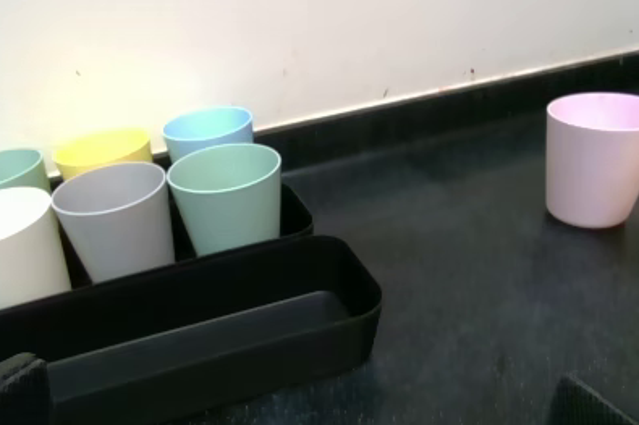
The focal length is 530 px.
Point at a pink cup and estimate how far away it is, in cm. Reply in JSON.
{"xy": [623, 147], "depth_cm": 34.3}
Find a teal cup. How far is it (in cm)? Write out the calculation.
Location: (220, 168)
Endpoints: (177, 208), (278, 184)
Size in the image = sqrt((278 - 177)**2 + (208 - 184)**2) = 104 px
Actual size ~ 6.8 cm
Depth = focal length * actual size / size in the image = 530 * 6.8 / 104 = 34.7 cm
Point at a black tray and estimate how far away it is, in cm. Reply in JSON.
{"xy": [177, 340], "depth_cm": 34.4}
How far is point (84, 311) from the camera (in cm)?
32.5
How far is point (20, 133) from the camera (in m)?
0.45
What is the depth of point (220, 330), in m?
0.35
